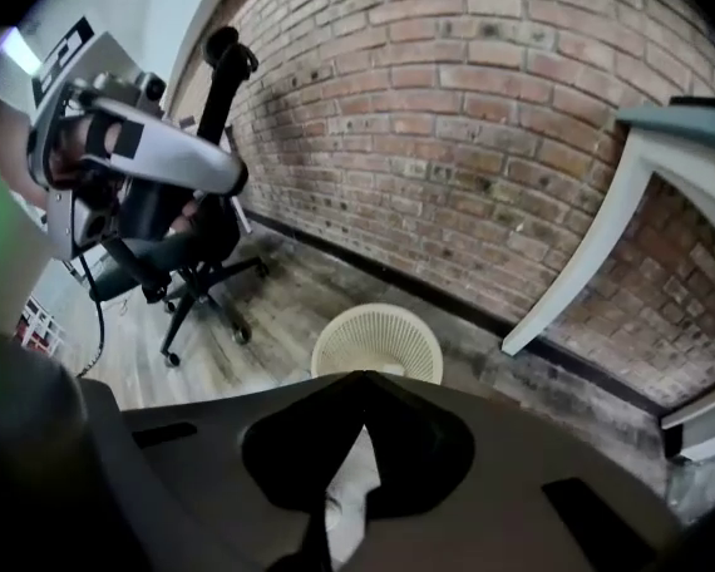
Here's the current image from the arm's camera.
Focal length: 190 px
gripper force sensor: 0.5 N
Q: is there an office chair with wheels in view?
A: yes, there's a dark one on the left.
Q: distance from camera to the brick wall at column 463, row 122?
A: Approx. 0.305 m.
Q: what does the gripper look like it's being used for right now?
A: it seems to be holding something whitish and crumpled, maybe to drop it in the bin.
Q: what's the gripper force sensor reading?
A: 0.5 N
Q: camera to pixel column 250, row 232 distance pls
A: Approx. 1.310 m.
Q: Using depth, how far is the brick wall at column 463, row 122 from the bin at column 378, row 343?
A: Approx. 0.621 m.
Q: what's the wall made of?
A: it looks like it's made of reddish bricks.
